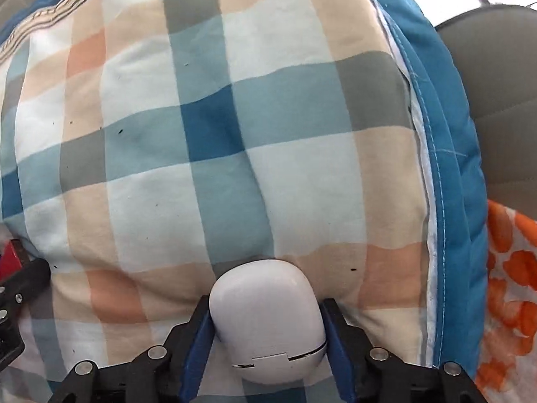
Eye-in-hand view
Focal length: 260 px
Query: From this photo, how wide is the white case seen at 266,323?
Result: 1.6 inches
